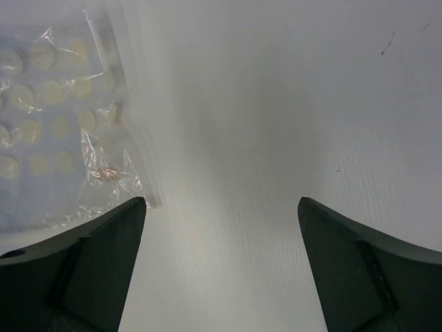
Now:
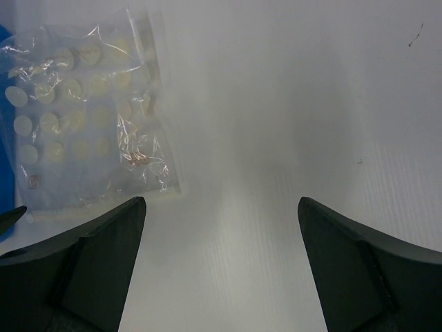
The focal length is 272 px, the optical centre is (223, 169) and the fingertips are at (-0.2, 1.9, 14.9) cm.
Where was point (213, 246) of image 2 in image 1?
[195, 260]
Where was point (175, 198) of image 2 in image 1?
[151, 214]
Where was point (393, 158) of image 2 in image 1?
[369, 165]
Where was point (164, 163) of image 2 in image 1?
[137, 178]
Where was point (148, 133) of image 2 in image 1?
[117, 147]
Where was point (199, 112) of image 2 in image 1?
[172, 122]
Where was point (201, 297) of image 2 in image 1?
[184, 310]
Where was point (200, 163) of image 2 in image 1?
[176, 177]
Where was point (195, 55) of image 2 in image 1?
[164, 60]
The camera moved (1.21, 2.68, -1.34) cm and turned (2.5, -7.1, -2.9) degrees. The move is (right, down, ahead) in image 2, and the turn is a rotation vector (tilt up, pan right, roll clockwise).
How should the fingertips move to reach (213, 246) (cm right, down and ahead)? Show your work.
Same point in image 1: (195, 260)
Lens distortion: small
Without the rotation = (195, 260) rotated by (-2.5, 7.1, 2.9) degrees = (224, 272)
Parallax in y = 272 - 246 = 26 px
Pixels from centre = 272 - 169 = 103 px
Depth = (focal length * move down - pixels from centre * move ahead) / parallax = (272 * 2.68 - 103 * (-1.34)) / 26 = (728.96 - (-138.02)) / 26 = 866.98 / 26 = 33.3 cm
Right of the camera = (x - centre x) * depth / focal length = (213 - 223) * 33.3 / 272 = -1.2 cm
Down from the camera = (y - centre y) * depth / focal length = (246 - 169) * 33.3 / 272 = 9.4 cm
Offset = (right, down, depth) - fingertips = (-1.2, 9.4, 33.3) - (-0.2, 1.9, 14.9) = (-1.0, 7.5, 18.4) cm
Between the fingers? no
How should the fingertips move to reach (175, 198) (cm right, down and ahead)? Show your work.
Same point in image 1: (151, 214)
Lens distortion: small
Without the rotation = (151, 214) rotated by (-2.5, 7.1, 2.9) degrees = (183, 222)
Parallax in y = 222 - 198 = 24 px
Pixels from centre = 222 - 169 = 53 px
Depth = (focal length * move down - pixels from centre * move ahead) / parallax = (272 * 2.68 - 53 * (-1.34)) / 24 = (728.96 - (-71.02)) / 24 = 799.98 / 24 = 33.3 cm
Right of the camera: about -5.9 cm
Down from the camera: about 3.7 cm
Offset = (right, down, depth) - fingertips = (-5.9, 3.7, 33.3) - (-0.2, 1.9, 14.9) = (-5.7, 1.8, 18.4) cm
Between the fingers? no
